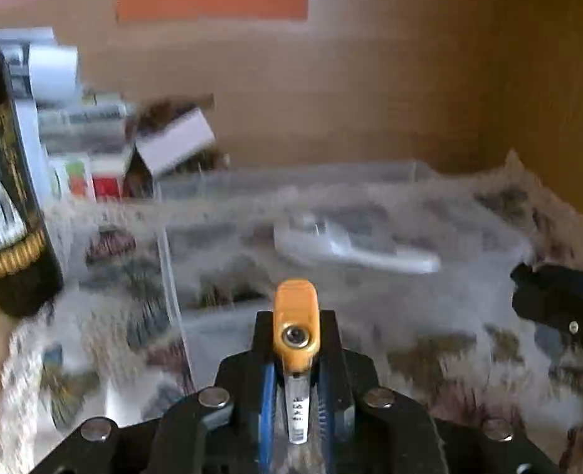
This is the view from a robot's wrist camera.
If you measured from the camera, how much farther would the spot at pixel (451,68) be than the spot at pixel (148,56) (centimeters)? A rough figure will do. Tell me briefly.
By about 12 cm.
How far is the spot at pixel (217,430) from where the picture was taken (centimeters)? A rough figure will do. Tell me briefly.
Approximately 7 cm.
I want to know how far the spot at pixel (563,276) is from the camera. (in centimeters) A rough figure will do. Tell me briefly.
Approximately 17 cm.
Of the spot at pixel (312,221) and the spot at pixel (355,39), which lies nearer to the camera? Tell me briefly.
Going with the spot at pixel (312,221).
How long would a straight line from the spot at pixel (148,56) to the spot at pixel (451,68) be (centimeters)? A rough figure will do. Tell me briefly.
approx 39 cm
